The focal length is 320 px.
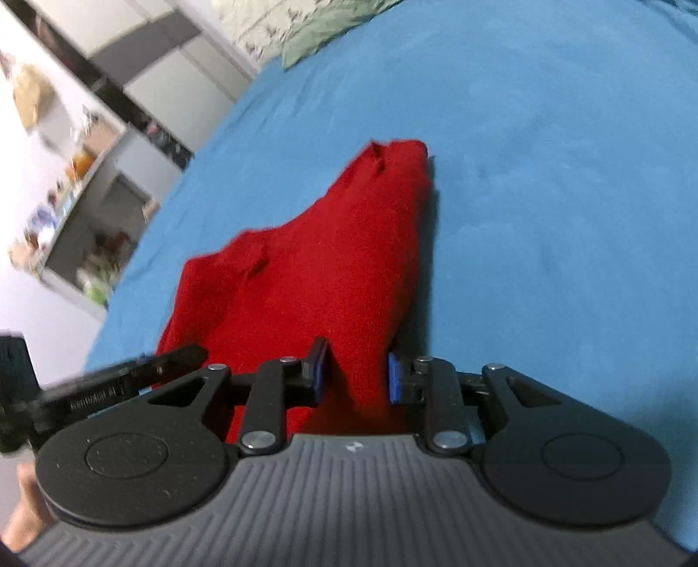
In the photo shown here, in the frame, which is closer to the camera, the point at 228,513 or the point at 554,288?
the point at 228,513

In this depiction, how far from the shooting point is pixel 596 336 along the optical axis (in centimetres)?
9.3

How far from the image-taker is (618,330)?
0.09m

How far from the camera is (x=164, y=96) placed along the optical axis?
3.560 feet

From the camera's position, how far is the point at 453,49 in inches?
12.45

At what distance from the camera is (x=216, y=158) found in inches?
25.96

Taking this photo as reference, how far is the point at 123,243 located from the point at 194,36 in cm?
117.6

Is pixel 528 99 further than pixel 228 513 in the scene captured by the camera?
Yes

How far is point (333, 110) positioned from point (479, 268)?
34.4 cm

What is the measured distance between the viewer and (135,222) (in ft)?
3.92

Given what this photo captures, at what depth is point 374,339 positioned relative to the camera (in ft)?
0.42

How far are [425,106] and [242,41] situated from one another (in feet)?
5.42

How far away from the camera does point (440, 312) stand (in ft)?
0.46

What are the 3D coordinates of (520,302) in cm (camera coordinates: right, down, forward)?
(6.7, 0.9, 12.0)

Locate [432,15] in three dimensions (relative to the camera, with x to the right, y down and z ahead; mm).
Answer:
(160, -544, 495)

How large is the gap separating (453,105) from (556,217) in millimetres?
157

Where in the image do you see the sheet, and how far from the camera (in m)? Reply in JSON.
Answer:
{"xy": [545, 174], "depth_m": 0.145}

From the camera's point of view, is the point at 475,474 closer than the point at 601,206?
Yes
